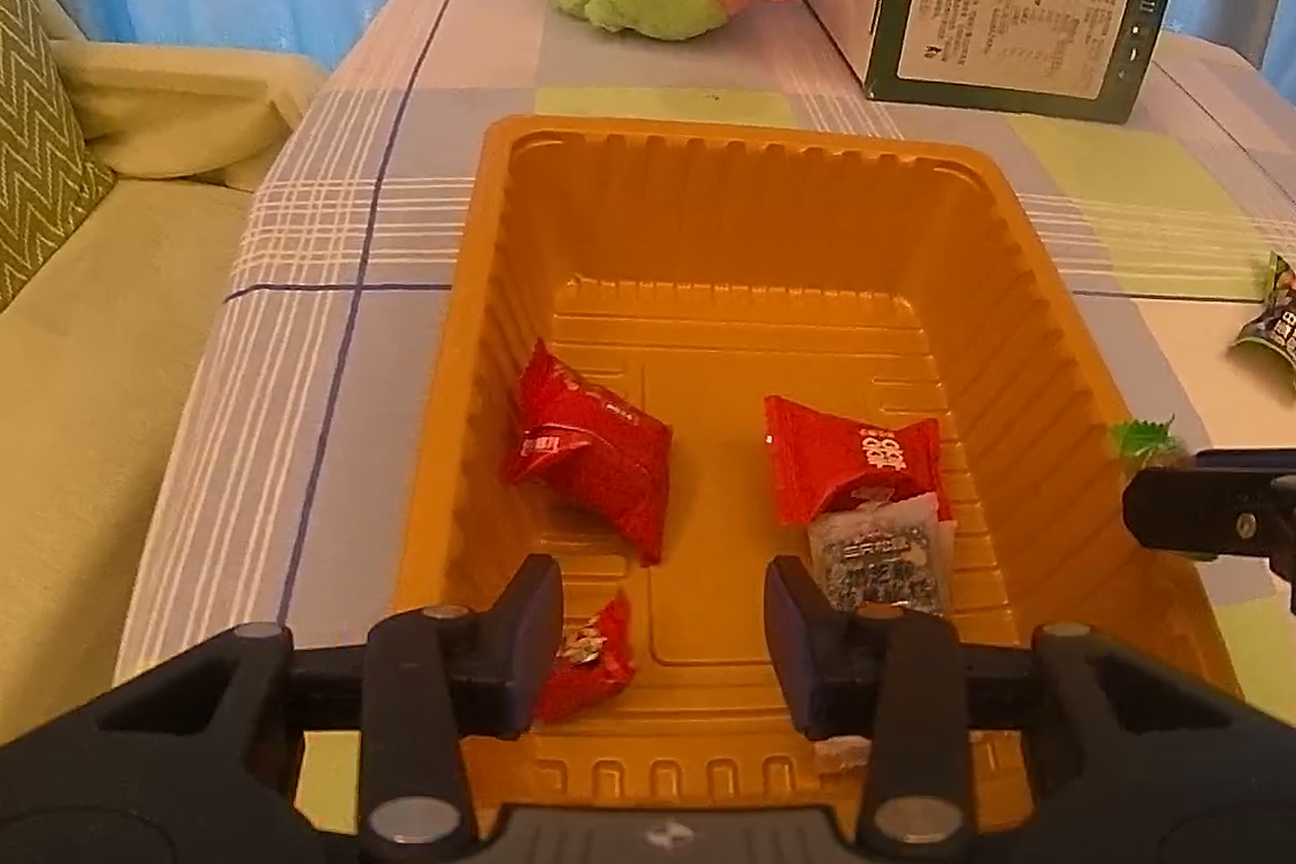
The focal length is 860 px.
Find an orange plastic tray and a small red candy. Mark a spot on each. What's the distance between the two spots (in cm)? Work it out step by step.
Orange plastic tray: at (699, 268), depth ≈ 36.4 cm
Small red candy: at (590, 444), depth ≈ 25.3 cm
Difference in the image plane ≈ 7.4 cm
Depth difference = 36.4 - 25.3 = 11.1 cm
Distance = sqrt(difference in the image plane^2 + depth difference^2) = sqrt(7.4^2 + 11.1^2) = 13.3 cm
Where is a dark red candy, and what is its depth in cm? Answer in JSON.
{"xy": [590, 668], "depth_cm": 22.9}
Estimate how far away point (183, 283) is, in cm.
83.6
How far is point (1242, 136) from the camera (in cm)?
55.1
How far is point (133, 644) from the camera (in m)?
0.23
